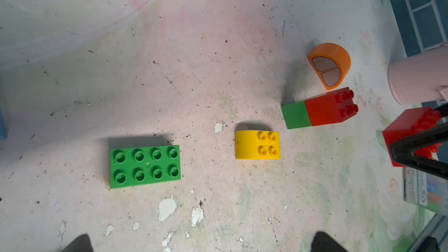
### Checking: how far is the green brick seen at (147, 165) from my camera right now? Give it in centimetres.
20.2 centimetres, roughly.

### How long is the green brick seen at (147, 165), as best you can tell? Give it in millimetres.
Approximately 62 millimetres.

